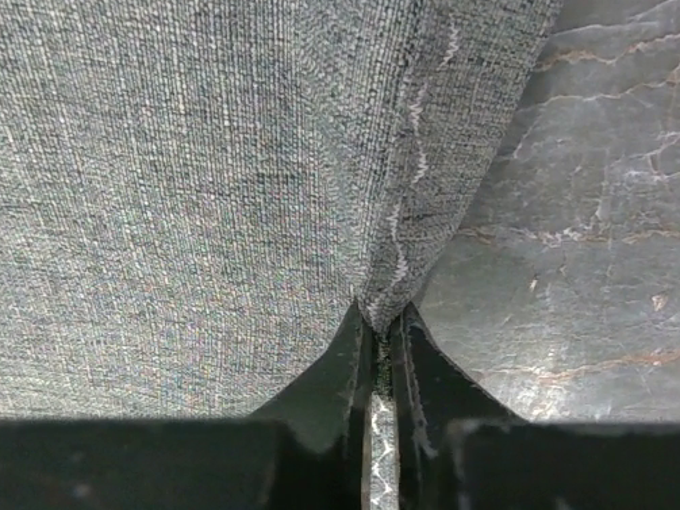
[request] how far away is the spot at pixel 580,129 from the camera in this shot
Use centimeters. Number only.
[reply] 11.8
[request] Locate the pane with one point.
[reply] not in view
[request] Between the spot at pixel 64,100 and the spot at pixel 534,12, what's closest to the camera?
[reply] spot at pixel 534,12
